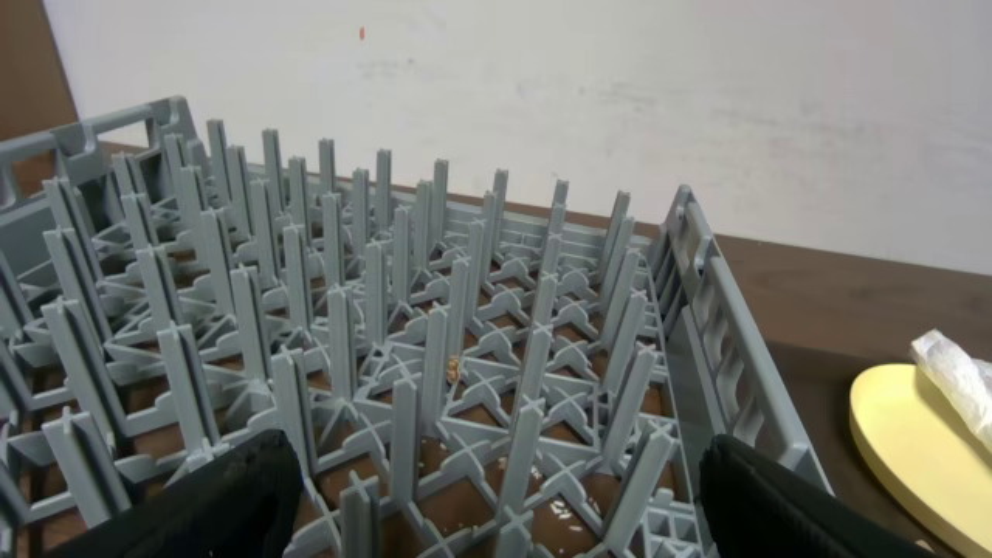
(1) The yellow plate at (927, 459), left or right of the fingertips, and how much, in inches? No need to be exact.
Solution: In the left-right direction, the yellow plate is displaced from the claw by 11in right.
(2) What is the forward (approach-axis) distance from the jaw tips to the yellow plate, in inches? No need to be exact.
Solution: The remaining forward travel before the fingers are even with the yellow plate is 7in.
(3) quick one: wrist camera frame, up or down for the fingers to point at the yellow plate
Solution: As shown by the wrist cam, the gripper reaches the yellow plate in aim by moving down.
